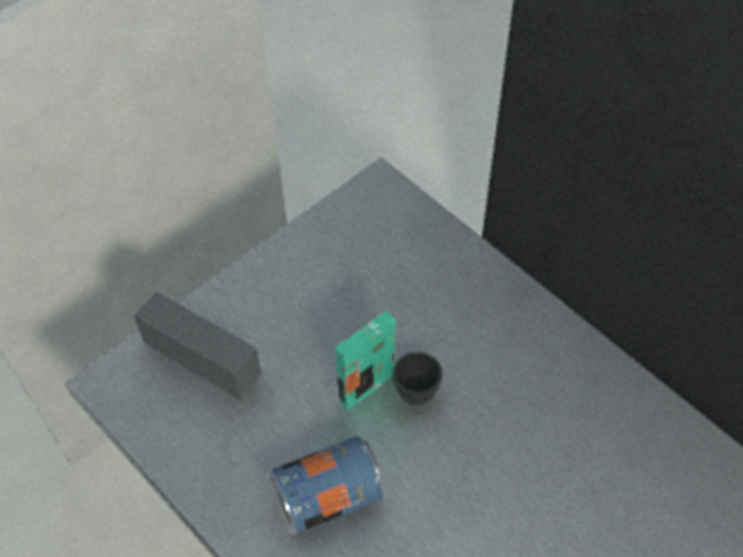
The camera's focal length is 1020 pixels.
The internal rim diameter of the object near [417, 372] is 50 mm.
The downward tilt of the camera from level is 54 degrees.
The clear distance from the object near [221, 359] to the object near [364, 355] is 100 mm.
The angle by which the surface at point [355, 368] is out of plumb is 0 degrees.
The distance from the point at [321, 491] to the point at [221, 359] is 204 mm.
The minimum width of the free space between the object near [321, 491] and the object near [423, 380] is 77 mm.
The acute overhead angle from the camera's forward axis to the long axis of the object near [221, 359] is 56 degrees.
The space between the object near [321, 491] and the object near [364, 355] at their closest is 56 mm.
